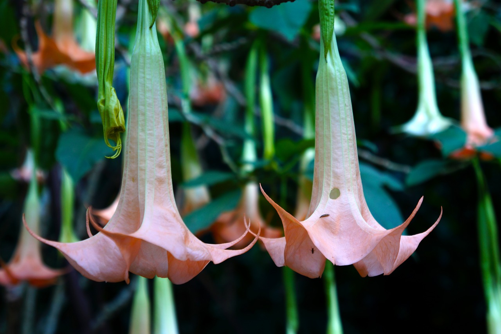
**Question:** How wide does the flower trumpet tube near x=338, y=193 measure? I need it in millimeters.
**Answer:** 149 mm

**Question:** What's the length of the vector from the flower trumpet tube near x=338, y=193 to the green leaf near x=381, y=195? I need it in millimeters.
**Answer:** They're about 208 mm apart.

